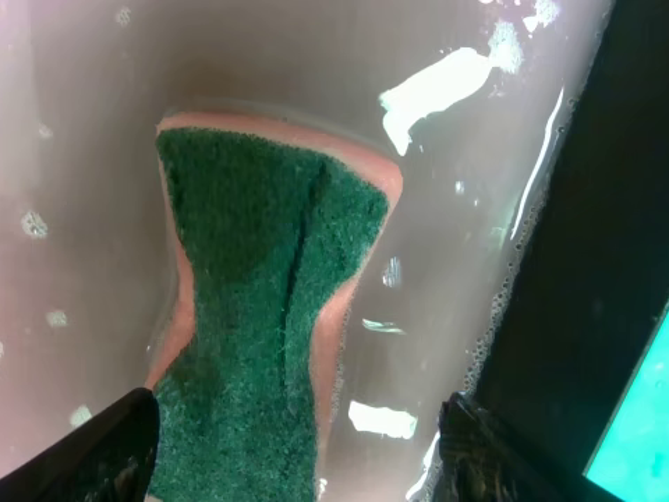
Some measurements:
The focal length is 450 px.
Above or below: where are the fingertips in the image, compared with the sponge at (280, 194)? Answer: below
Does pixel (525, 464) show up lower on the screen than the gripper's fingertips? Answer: yes
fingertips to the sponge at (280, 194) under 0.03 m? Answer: no
